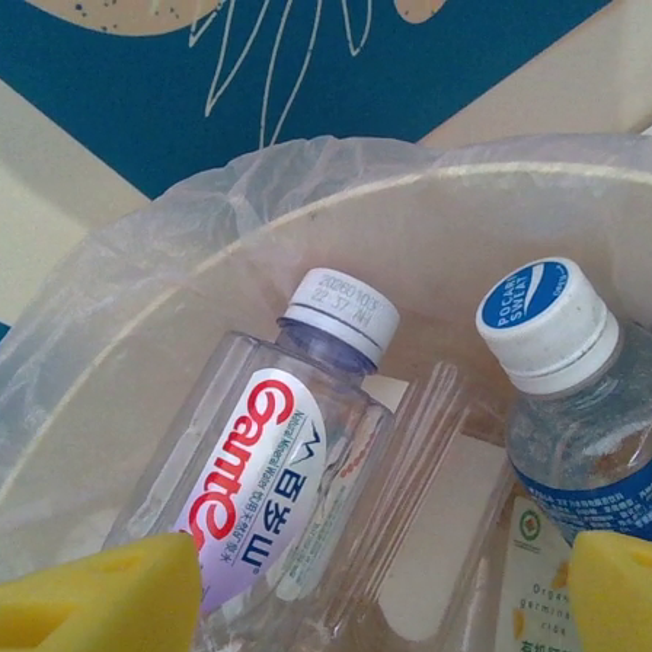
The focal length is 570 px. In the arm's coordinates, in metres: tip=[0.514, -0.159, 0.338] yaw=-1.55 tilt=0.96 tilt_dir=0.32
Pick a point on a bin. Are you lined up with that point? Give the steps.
Bin: at (607, 181)
Going straight down, the gripper lands at: (531, 596)
Offset right in the picture ≈ 0.047 m
Offset up in the picture ≈ 0.075 m
Picture right, in the arm's axes = (cos(yaw), sin(yaw)) = (cos(-1.55), sin(-1.55)) = (0.021, -1.000)
Picture up, in the arm's axes = (-sin(yaw), cos(yaw)) = (1.000, 0.021)
Move = offset right × picture right + offset up × picture up = 0.047 × (0.021, -1.000) + 0.075 × (1.000, 0.021) = (0.076, -0.045) m
Target = tip + move = (0.514, -0.159) + (0.076, -0.045) = (0.590, -0.204) m
Distance to move = √(0.076² + (-0.045)²) = 0.088 m
Lined up (within 0.02 m)? 0.088 ≥ 0.02, so no
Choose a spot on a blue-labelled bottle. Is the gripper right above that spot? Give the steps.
Blue-labelled bottle: at (622, 438)
Going straight down, the gripper lands at: (531, 596)
Offset right in the picture ≈ 0.040 m
Offset up in the picture ≈ 0.032 m
Picture right, in the arm's axes = (cos(yaw), sin(yaw)) = (cos(-1.55), sin(-1.55)) = (0.021, -1.000)
Picture up, in the arm's axes = (-sin(yaw), cos(yaw)) = (1.000, 0.021)
Move = offset right × picture right + offset up × picture up = 0.040 × (0.021, -1.000) + 0.032 × (1.000, 0.021) = (0.033, -0.039) m
Target = tip + move = (0.514, -0.159) + (0.033, -0.039) = (0.547, -0.198) m
Distance to move = √(0.033² + (-0.039)²) = 0.051 m
Lined up (within 0.02 m)? 0.051 ≥ 0.02, so no
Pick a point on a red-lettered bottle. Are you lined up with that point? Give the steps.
Red-lettered bottle: at (265, 466)
Going straight down, the gripper lands at: (531, 596)
Offset right in the picture ≈ -0.039 m
Offset up in the picture ≈ 0.024 m
Picture right, in the arm's axes = (cos(yaw), sin(yaw)) = (cos(-1.55), sin(-1.55)) = (0.021, -1.000)
Picture up, in the arm's axes = (-sin(yaw), cos(yaw)) = (1.000, 0.021)
Move = offset right × picture right + offset up × picture up = -0.039 × (0.021, -1.000) + 0.024 × (1.000, 0.021) = (0.023, 0.040) m
Target = tip + move = (0.514, -0.159) + (0.023, 0.040) = (0.537, -0.119) m
Distance to move = √(0.023² + 0.040²) = 0.046 m
Lined up (within 0.02 m)? 0.046 ≥ 0.02, so no
